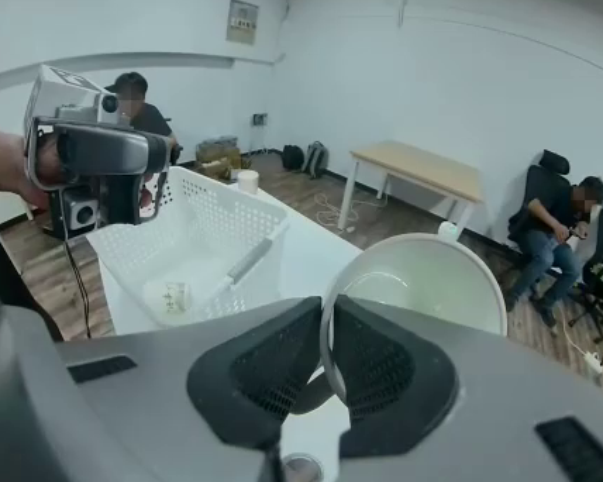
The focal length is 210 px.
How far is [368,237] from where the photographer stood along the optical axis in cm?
192.1

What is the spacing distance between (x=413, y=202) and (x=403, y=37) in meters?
1.892

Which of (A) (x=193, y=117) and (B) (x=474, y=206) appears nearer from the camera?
(B) (x=474, y=206)

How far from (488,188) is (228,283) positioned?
98.40 inches

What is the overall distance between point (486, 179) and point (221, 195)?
2420 mm

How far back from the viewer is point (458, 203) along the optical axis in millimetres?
1935

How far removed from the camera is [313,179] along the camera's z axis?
277.0 cm

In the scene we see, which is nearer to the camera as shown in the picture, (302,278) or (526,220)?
(302,278)

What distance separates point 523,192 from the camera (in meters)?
1.436

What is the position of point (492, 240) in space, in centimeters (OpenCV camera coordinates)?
(209.6, 9.4, 186.5)

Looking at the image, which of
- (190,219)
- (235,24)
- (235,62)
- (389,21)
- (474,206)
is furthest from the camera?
(235,62)

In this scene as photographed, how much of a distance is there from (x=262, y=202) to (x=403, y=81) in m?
2.348

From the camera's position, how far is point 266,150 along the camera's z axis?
3.437 meters

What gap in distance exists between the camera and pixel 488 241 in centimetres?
190.3

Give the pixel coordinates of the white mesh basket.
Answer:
(206,216)

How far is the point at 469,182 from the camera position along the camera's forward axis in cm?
129.6

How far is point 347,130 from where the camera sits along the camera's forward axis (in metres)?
2.402

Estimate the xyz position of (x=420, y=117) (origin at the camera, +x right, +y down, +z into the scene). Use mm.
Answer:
(1252, -1264, 1781)
